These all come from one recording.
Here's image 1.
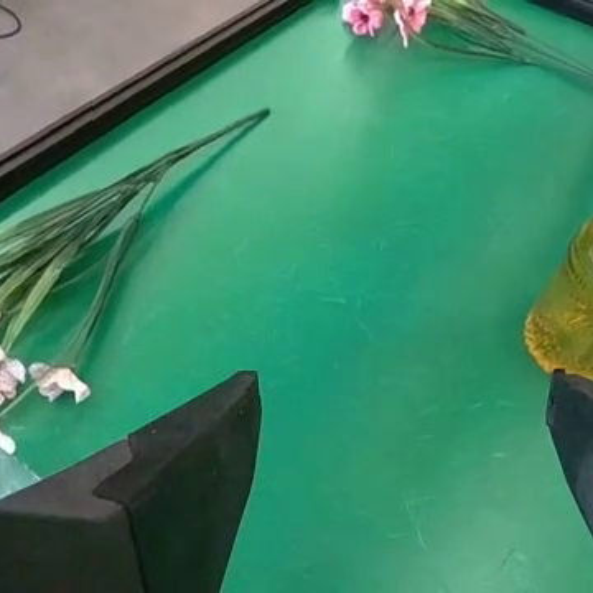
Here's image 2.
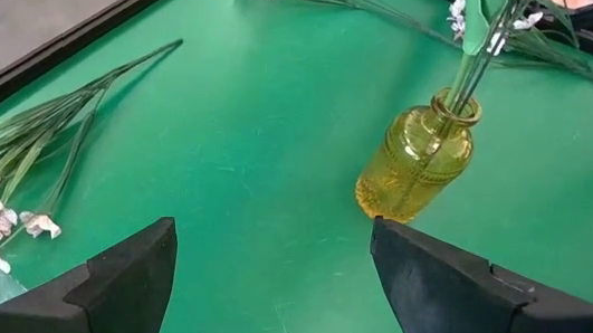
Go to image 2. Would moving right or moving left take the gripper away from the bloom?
Right.
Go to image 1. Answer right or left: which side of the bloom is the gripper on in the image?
Right.
